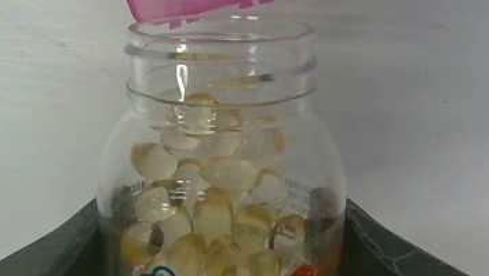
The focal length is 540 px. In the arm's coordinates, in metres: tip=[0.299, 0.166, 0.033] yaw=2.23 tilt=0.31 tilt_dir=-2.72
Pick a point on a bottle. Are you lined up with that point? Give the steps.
Bottle: pixel (222, 191)
Where the gripper would land: (223, 195)
Offset right in the picture: about -0.002 m
Offset up in the picture: about 0.035 m
Picture right, in the arm's axes = (cos(yaw), sin(yaw)) = (cos(2.23), sin(2.23)) = (-0.612, 0.790)
Picture up, in the arm's axes = (-sin(yaw), cos(yaw)) = (-0.790, -0.612)
Move = offset right * picture right + offset up * picture up = -0.002 * (-0.612, 0.790) + 0.035 * (-0.790, -0.612) = (-0.026, -0.023) m
Goal = tip + move = (0.299, 0.166) + (-0.026, -0.023) = (0.273, 0.143) m
Length of the move = sqrt((-0.026)^2 + (-0.023)^2) = 0.035 m
Lined up (within 0.02 m)? 0.035 >= 0.02, so no
